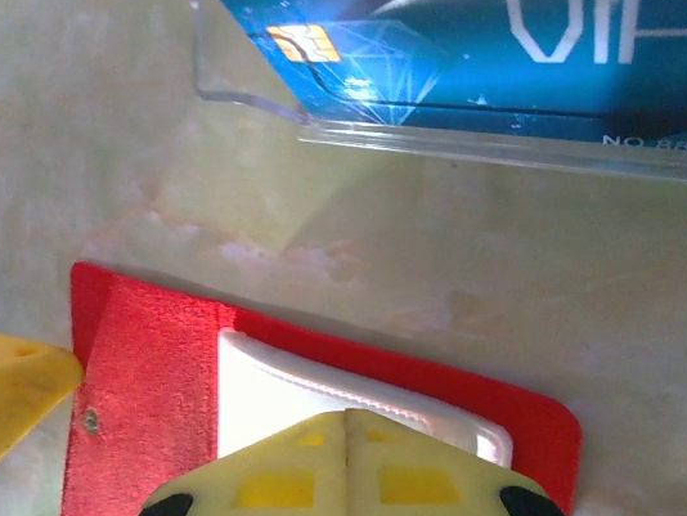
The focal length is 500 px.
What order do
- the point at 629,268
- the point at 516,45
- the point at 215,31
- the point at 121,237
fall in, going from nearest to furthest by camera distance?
the point at 516,45, the point at 629,268, the point at 215,31, the point at 121,237

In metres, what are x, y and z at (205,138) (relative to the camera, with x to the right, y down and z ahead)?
(-0.036, -0.031, 0.130)

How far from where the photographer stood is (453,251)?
0.10 meters

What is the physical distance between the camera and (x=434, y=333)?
4.10 inches

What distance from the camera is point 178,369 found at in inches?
5.70

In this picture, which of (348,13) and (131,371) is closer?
(348,13)

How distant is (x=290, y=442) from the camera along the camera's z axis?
0.258ft

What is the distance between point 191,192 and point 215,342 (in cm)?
4.1

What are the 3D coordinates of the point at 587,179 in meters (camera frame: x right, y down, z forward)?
(0.042, -0.013, 0.085)

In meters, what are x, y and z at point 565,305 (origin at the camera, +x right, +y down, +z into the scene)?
(0.040, 0.008, 0.090)

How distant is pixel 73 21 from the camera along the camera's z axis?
0.502 ft

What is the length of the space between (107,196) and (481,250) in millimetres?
118

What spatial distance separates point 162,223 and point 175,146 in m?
0.02

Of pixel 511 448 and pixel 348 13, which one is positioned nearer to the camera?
pixel 348 13

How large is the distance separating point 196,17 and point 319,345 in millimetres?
89

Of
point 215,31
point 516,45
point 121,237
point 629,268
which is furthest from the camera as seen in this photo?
point 121,237

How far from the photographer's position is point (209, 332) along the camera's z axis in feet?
0.45

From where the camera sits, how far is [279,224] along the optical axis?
0.12 m

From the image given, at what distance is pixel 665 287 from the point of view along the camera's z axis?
0.08m

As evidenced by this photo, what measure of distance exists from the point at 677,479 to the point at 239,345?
92 millimetres

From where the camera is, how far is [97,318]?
164 mm

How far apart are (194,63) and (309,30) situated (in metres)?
0.07

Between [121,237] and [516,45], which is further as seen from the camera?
[121,237]
